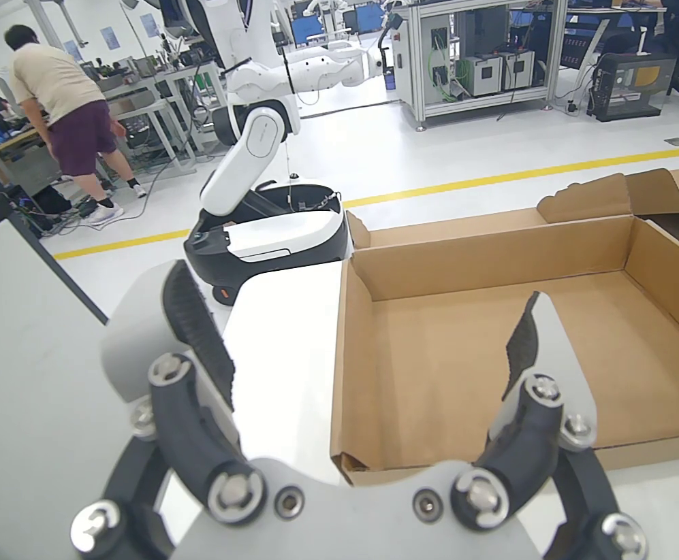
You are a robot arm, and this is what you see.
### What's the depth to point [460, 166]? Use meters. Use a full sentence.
The range from the camera to point [460, 166] is 2.175 meters.

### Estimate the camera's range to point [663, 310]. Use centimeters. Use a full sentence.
Point [663, 310] sits 28.7 centimeters from the camera.

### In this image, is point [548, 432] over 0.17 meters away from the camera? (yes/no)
no

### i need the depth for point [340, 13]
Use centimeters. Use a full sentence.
Measured from the camera, point [340, 13] is 456.0 centimeters away.

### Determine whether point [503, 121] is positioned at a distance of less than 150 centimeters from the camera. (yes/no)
no

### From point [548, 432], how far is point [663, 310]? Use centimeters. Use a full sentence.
Taking depth into account, point [548, 432] and point [663, 310] are 34.6 centimeters apart.

